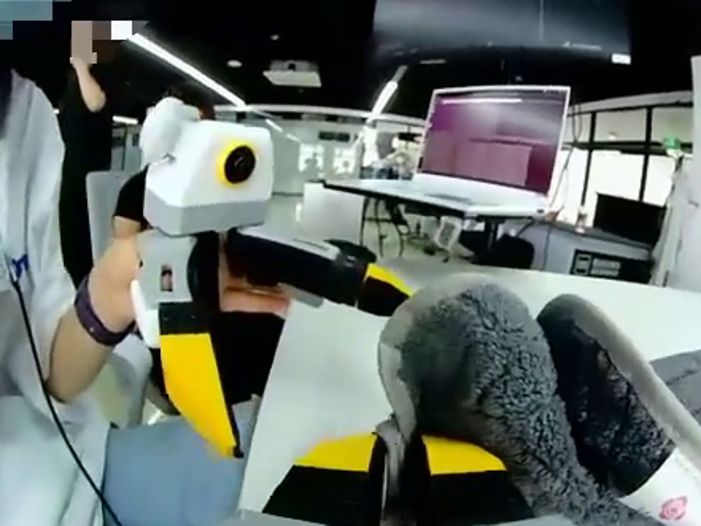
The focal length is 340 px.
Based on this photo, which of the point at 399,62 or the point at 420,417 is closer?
the point at 420,417

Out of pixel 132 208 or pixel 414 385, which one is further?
pixel 132 208

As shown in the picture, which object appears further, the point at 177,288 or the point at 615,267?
the point at 615,267

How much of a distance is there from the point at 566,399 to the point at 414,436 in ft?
0.178

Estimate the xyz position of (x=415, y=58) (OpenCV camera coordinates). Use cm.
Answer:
(13.4, -47.6, 66.2)

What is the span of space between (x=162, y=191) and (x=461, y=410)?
0.185m

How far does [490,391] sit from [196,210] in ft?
0.548

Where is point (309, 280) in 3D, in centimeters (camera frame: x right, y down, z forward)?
(-2.7, 1.1, 22.2)

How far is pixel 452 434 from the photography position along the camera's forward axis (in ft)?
0.316

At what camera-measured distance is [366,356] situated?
0.269 metres

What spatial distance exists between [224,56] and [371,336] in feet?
16.420

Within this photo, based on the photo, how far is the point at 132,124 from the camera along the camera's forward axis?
454.6 centimetres

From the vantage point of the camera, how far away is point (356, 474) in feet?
0.254

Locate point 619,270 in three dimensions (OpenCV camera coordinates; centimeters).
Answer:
(194.3, 2.8, 188.3)

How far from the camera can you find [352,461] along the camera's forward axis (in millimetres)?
85

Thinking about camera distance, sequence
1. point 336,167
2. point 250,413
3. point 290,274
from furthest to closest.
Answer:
point 336,167 > point 250,413 > point 290,274

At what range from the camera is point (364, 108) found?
5256mm

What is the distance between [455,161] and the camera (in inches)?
27.09

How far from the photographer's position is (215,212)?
0.604ft

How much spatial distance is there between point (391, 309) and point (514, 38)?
597mm

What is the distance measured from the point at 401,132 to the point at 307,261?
5.492 metres

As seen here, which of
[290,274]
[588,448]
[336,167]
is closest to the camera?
[588,448]

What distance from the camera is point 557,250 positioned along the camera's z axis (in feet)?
6.542
